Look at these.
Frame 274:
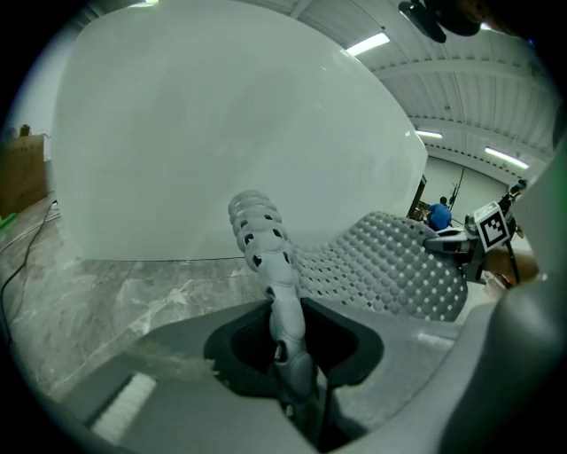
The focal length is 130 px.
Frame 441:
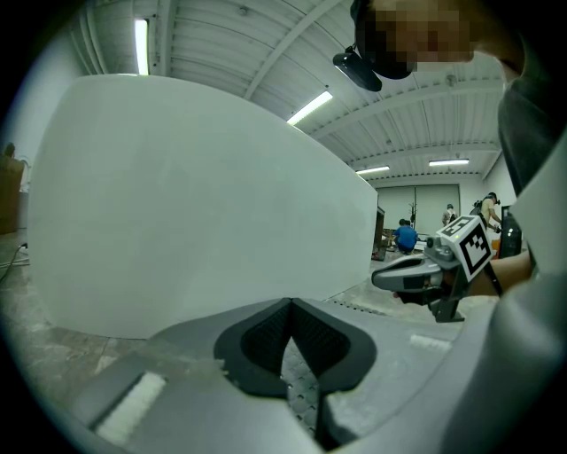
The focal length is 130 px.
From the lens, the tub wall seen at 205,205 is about 8.6 inches away.
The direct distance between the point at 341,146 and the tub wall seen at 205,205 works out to 171.4 inches.
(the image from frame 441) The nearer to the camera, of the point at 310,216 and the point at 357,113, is the point at 310,216.
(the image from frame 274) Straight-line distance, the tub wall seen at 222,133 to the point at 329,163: 9.0 inches.
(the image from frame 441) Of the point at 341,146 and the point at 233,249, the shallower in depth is the point at 233,249.
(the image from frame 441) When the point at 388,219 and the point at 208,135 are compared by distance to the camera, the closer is the point at 208,135.
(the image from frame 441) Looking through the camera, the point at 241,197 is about 10.2 inches away.
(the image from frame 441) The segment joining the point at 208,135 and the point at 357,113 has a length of 128.8 inches.
